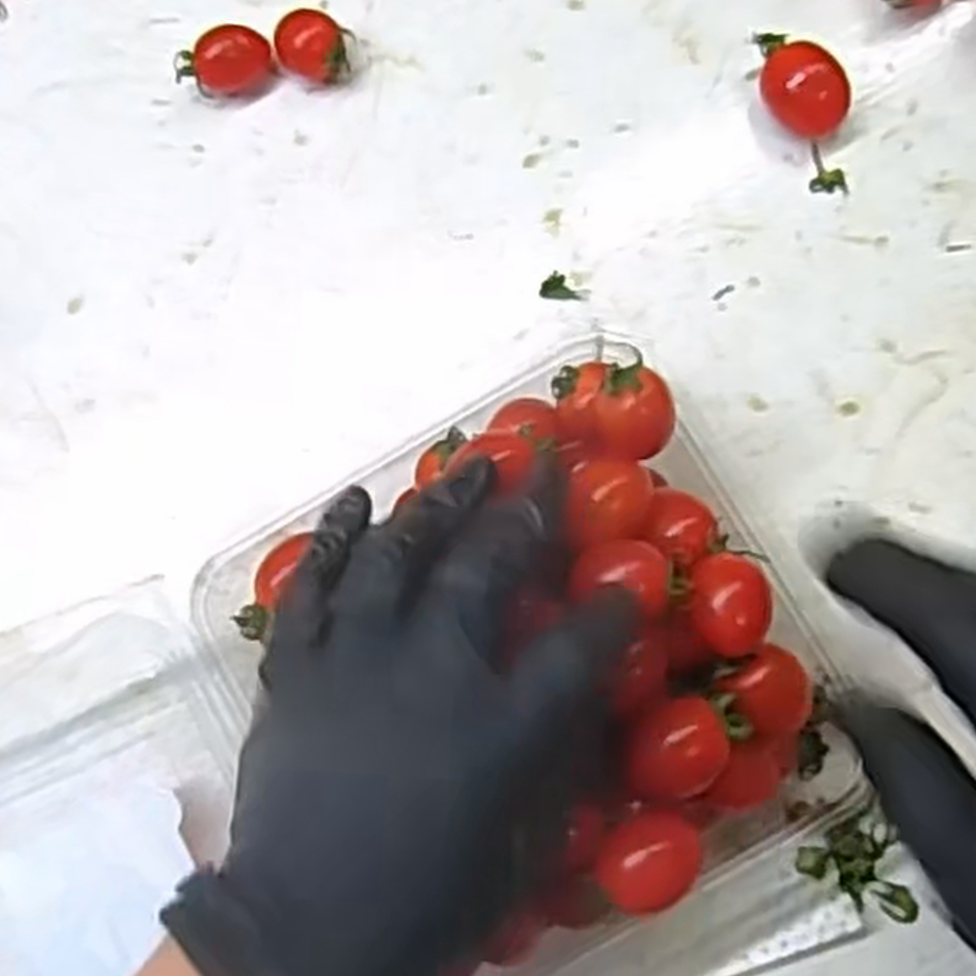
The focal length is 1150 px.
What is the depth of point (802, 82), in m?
0.411
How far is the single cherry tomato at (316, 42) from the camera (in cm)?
43.9
